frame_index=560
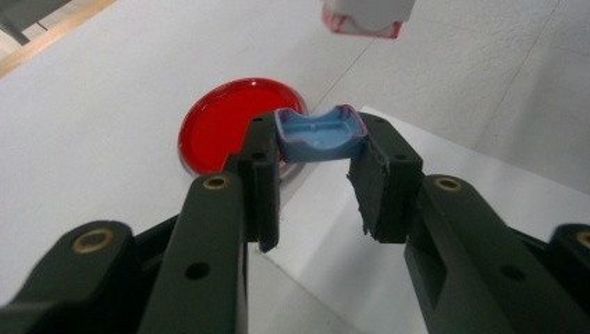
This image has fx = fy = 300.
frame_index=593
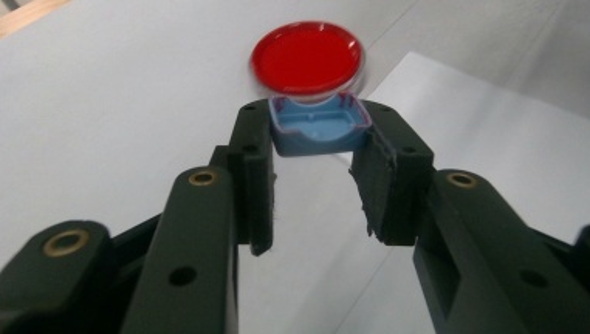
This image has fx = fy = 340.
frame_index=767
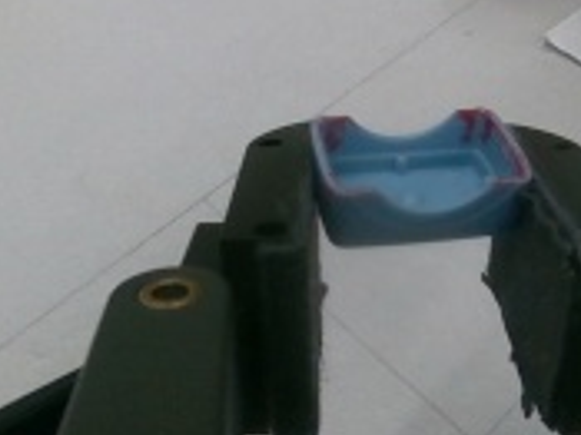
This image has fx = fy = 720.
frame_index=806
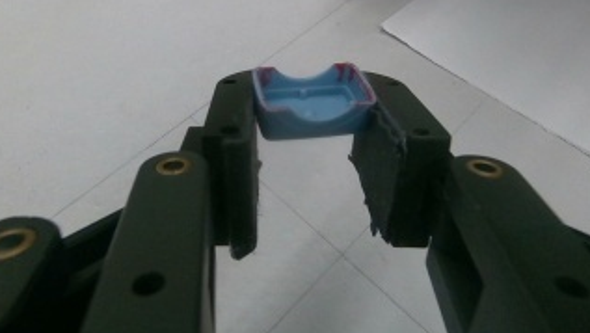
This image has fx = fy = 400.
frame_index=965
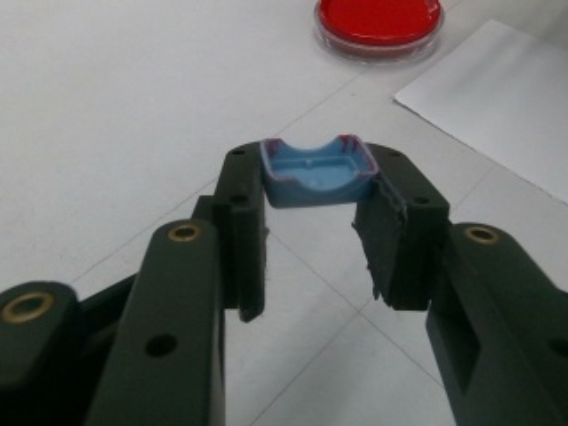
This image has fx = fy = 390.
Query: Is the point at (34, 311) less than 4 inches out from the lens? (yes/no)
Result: Yes
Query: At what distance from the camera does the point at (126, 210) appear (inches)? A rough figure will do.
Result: 7
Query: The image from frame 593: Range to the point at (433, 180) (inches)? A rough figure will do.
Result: 3
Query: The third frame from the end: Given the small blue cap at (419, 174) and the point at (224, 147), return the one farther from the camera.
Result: point at (224, 147)
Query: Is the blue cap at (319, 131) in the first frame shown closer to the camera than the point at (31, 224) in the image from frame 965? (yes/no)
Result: Yes
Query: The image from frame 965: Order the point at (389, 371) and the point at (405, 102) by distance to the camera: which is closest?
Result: point at (389, 371)
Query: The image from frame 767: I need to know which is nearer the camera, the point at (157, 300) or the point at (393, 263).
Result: point at (157, 300)
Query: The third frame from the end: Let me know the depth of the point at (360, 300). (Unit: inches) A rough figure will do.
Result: 6
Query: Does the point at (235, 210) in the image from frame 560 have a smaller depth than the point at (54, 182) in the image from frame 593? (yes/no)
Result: Yes
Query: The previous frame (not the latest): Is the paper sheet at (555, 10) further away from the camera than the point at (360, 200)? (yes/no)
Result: Yes
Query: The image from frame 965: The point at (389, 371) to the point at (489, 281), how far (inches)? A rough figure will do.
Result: 3
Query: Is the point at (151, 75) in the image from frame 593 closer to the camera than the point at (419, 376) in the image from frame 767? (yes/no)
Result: No
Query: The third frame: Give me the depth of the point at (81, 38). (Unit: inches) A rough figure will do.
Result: 9
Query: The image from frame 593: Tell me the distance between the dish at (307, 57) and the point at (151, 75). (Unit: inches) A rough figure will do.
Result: 5
